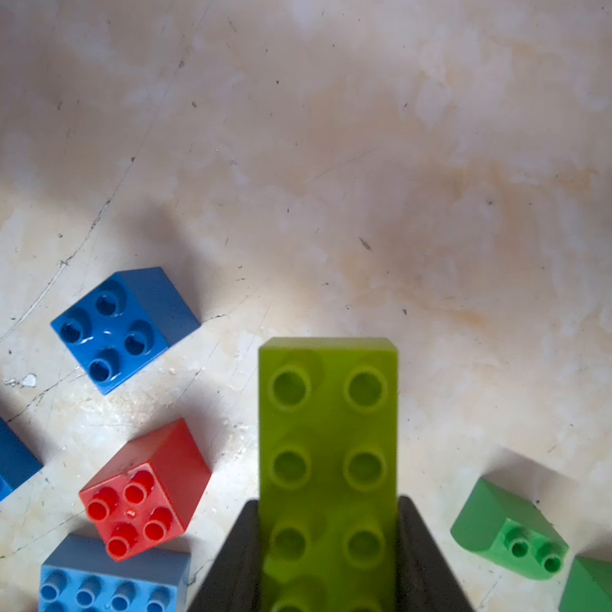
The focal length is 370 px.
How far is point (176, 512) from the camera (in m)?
0.148
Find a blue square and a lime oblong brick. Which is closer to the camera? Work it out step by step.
Blue square: pixel (131, 317), depth ~ 13.5 cm
Lime oblong brick: pixel (328, 380), depth ~ 7.8 cm
Depths: 7.8 < 13.5
Closer: lime oblong brick
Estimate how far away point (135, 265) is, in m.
0.170
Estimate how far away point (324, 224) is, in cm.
16.8
